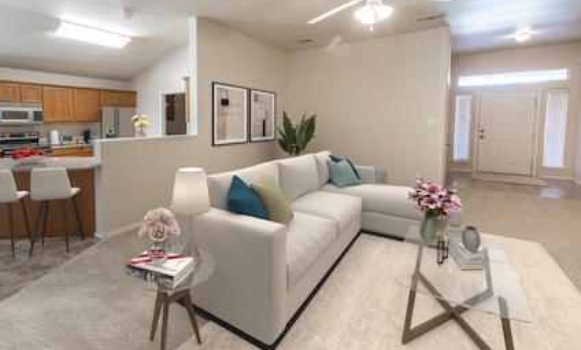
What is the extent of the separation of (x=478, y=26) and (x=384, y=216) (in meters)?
3.73

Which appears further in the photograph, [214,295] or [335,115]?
[335,115]

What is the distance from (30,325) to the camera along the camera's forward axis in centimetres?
199

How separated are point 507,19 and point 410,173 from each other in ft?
8.43

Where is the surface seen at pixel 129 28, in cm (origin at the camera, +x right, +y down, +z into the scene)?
(-249, -225, 484)

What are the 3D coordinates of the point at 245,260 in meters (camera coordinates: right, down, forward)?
(-0.28, 0.51, 1.97)

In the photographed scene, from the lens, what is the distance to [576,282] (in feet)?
9.80

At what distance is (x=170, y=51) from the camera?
20.9 ft

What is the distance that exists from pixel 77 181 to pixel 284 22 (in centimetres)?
351

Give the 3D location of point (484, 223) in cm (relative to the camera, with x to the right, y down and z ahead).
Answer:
(244, 62, 461)

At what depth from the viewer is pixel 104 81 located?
22.6 feet

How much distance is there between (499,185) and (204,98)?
20.2 feet

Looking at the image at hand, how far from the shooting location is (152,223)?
174cm

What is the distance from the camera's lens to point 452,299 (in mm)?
1919

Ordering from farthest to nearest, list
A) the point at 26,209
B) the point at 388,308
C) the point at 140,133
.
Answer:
the point at 140,133 > the point at 26,209 > the point at 388,308

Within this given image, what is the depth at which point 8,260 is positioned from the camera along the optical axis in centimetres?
294

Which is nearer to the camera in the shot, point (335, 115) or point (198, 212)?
point (198, 212)

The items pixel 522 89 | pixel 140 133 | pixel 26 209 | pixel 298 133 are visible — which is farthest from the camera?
pixel 522 89

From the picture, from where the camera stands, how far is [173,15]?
4.39 m

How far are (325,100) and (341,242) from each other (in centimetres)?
380

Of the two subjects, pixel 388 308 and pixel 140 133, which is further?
pixel 140 133

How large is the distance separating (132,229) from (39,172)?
125cm

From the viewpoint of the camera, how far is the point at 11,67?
5.41 meters
